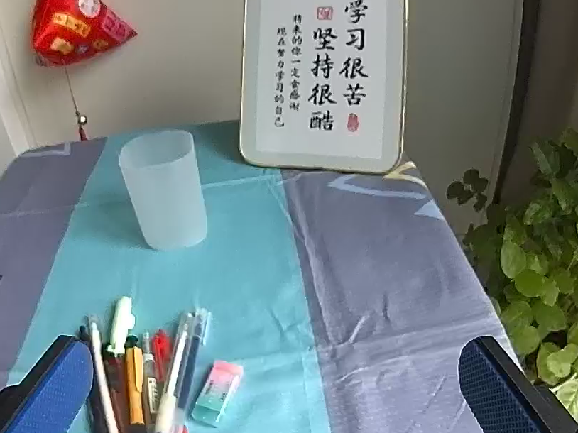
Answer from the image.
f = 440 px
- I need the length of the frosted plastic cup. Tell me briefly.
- Estimated 114 millimeters.
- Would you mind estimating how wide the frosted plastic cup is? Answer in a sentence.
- It measures about 65 millimeters.
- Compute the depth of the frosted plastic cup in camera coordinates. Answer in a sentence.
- I'd say 378 millimeters.
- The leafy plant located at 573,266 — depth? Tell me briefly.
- Around 512 millimeters.
